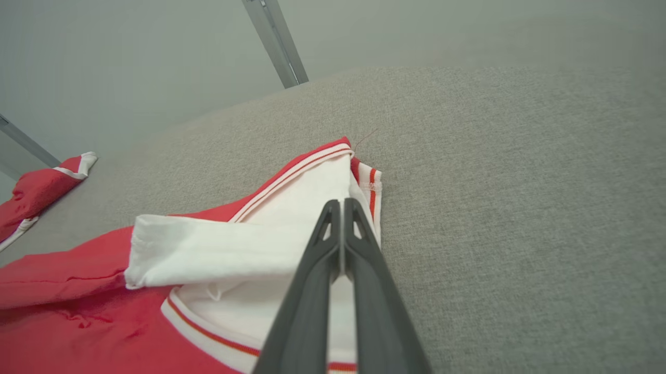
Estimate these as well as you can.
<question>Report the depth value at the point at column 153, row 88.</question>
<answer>Approximately 0.689 m.</answer>
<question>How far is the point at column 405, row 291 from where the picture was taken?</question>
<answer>Approximately 0.141 m.</answer>
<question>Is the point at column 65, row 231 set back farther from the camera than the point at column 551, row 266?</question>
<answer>Yes.</answer>
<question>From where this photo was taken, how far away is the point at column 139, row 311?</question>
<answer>Approximately 0.170 m.</answer>
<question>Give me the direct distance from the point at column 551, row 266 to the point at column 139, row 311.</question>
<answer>Approximately 0.252 m.</answer>
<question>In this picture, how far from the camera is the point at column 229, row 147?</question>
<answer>Approximately 0.307 m.</answer>
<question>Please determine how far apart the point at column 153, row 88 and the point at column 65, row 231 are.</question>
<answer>Approximately 0.533 m.</answer>
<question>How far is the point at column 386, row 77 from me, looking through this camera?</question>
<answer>Approximately 0.307 m.</answer>
